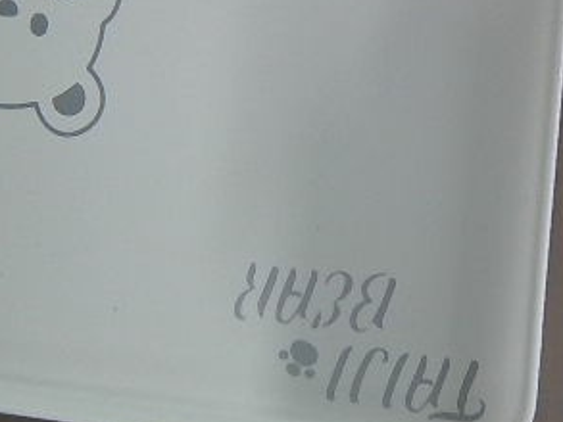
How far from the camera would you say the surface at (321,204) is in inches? 14.1 inches.
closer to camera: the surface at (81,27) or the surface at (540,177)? The surface at (540,177).
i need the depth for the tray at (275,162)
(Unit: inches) 14.2 inches.
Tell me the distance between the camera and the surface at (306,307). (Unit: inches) 14.3 inches.
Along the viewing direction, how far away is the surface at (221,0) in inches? 14.2 inches.
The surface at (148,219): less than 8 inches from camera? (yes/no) No.
